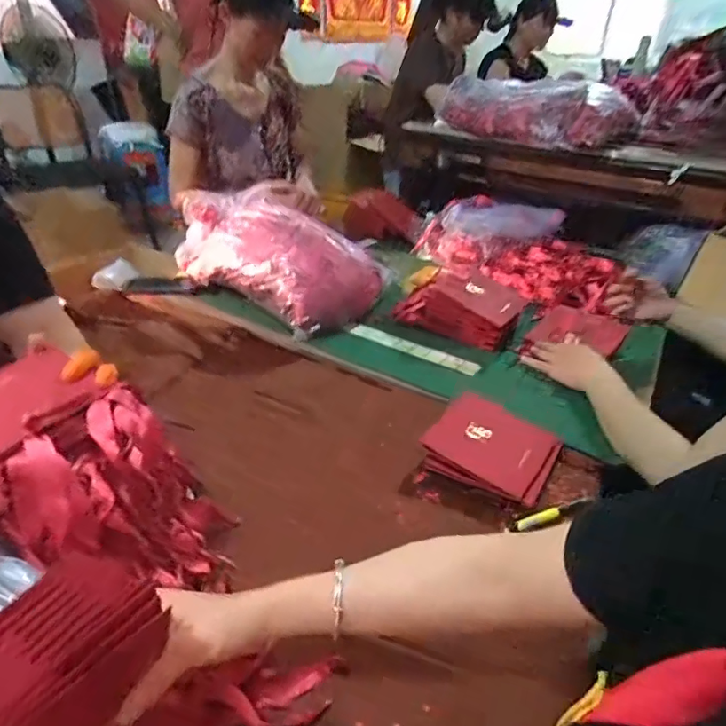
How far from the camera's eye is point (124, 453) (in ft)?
1.47

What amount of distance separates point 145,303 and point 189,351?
22.4cm

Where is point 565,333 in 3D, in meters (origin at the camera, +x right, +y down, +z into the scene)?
(0.378, -0.055, 0.960)

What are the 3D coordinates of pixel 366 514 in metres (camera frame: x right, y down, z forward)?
(0.005, 0.184, 0.627)

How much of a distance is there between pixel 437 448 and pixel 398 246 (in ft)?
3.10

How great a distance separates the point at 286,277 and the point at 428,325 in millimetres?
272

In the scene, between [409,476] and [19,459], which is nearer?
[19,459]

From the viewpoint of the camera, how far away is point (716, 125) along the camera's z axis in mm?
1347

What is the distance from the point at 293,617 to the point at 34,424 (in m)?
0.27

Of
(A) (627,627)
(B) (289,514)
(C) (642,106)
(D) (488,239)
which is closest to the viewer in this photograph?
(A) (627,627)

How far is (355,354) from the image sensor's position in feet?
3.01

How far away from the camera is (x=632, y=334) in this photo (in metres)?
0.92

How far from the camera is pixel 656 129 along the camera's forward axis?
55.23 inches

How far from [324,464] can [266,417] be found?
113 mm

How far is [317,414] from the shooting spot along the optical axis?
2.465 feet

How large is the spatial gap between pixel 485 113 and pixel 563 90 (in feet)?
0.72

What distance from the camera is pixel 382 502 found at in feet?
2.10

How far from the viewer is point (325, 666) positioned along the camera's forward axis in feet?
1.44

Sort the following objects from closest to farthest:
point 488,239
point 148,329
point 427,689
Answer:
point 427,689, point 148,329, point 488,239

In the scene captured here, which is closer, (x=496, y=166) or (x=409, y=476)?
(x=409, y=476)

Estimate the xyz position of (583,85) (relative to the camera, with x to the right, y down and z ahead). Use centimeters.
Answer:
(61.1, -76.8, 142.8)

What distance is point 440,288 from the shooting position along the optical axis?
95.2 cm
